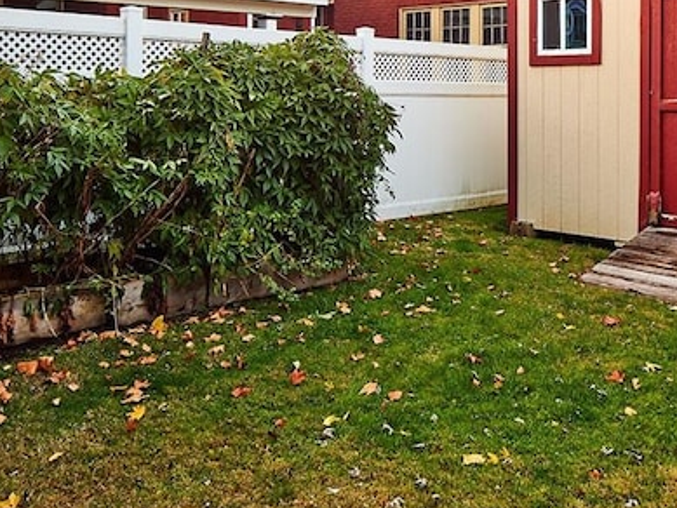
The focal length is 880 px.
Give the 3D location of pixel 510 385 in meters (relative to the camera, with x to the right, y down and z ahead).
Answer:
(0.88, 0.67, 4.52)

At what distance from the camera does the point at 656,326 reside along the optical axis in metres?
5.57

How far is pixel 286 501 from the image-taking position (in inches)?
132

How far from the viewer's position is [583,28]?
7875mm

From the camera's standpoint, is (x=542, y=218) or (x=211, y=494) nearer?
(x=211, y=494)

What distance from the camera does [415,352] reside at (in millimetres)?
5040

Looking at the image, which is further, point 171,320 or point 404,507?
point 171,320

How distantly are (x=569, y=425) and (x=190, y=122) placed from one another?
3.09 metres

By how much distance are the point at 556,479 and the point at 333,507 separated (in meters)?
0.89

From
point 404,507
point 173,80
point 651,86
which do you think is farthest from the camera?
point 651,86

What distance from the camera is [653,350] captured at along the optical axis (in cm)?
507

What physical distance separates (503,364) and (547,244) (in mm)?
3666

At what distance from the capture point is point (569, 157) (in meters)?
8.17

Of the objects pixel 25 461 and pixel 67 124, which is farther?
pixel 67 124

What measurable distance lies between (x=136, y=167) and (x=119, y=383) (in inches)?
60.4

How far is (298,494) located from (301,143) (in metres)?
3.27

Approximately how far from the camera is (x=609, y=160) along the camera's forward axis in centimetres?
785

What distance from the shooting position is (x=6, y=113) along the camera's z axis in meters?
4.86

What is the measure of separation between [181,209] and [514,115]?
4.05 meters

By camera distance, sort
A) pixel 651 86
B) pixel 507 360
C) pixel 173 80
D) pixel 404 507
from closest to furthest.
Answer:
pixel 404 507 → pixel 507 360 → pixel 173 80 → pixel 651 86

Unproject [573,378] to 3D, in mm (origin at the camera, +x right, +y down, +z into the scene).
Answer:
(1220, 643, 4599)

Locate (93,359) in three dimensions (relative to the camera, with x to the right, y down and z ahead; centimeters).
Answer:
(-135, 57, 493)

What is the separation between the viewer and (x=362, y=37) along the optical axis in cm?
885
